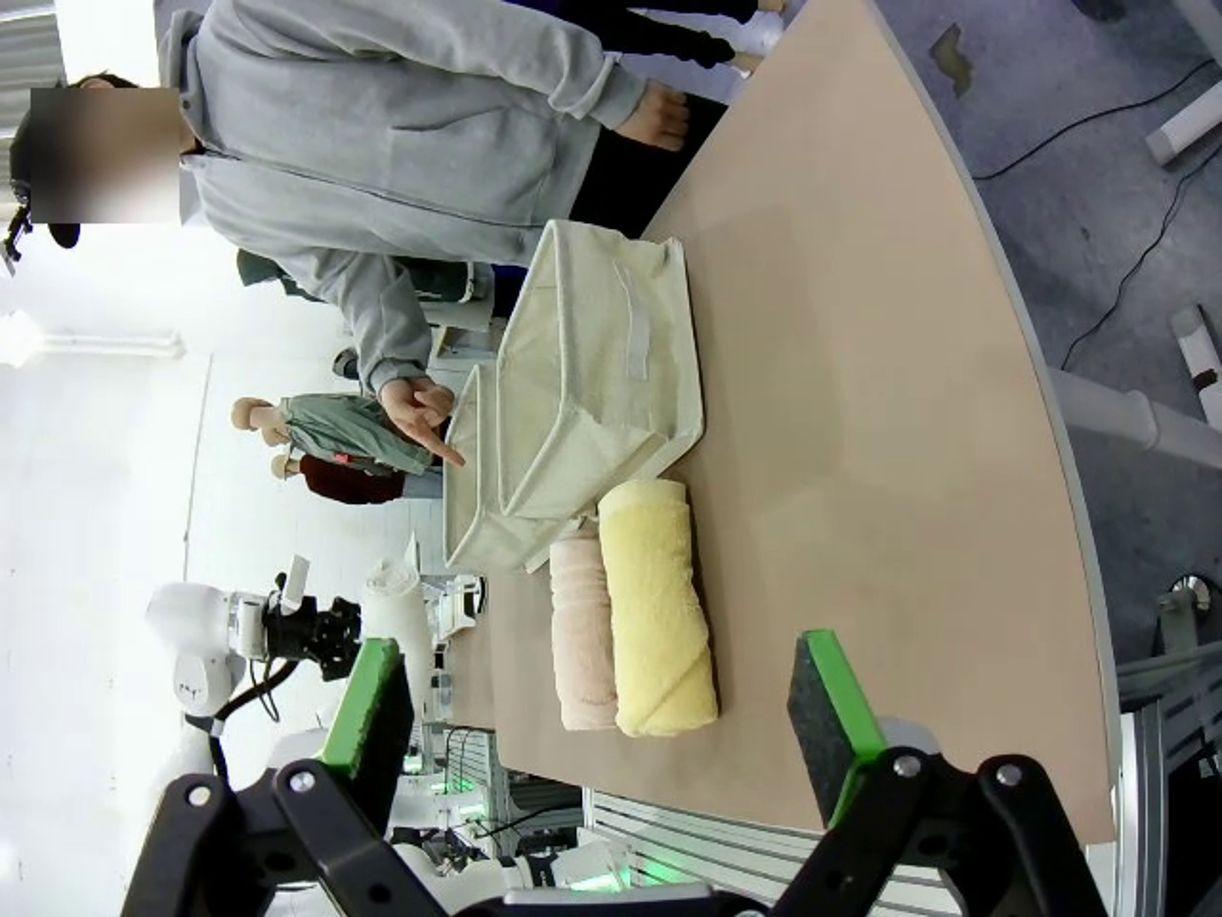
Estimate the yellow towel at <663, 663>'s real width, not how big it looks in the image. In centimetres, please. 7.5 cm
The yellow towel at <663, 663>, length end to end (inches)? 8.2 in
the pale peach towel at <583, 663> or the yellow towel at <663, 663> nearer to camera the yellow towel
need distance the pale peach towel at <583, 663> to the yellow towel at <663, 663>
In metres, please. 0.174 m
